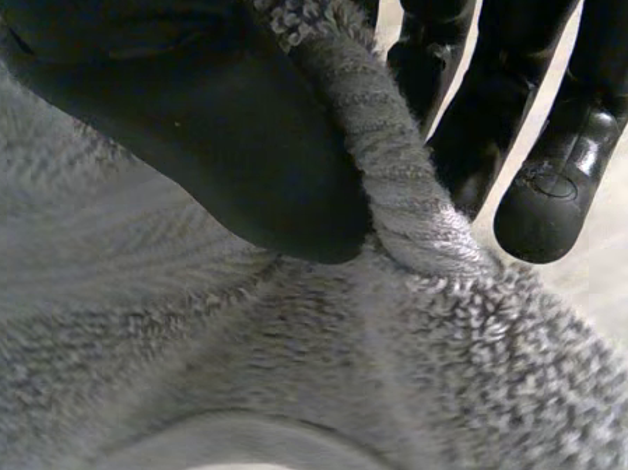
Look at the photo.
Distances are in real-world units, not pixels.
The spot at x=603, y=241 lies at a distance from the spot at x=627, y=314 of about 0.08 m.
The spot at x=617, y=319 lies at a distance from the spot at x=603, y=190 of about 0.14 m.
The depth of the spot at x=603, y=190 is 0.58 m.
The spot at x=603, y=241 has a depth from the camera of 0.57 m.
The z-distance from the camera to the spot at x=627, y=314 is 0.55 m.
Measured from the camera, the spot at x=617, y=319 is 0.55 m away.
